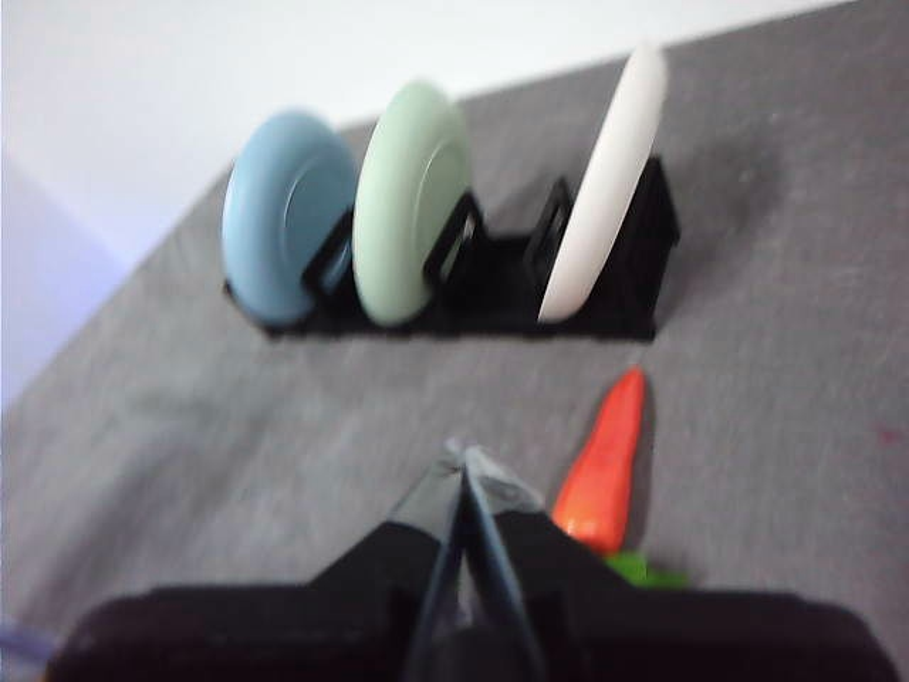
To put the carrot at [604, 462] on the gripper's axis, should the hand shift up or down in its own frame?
Down.

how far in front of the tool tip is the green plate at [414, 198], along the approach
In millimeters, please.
Roughly 352 mm.

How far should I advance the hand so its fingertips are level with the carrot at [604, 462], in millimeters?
Roughly 212 mm.

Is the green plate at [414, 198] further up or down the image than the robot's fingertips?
Up.

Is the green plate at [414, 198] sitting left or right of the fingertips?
Left.

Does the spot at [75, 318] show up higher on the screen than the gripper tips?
Yes.

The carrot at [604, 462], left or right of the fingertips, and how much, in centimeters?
8 cm right.

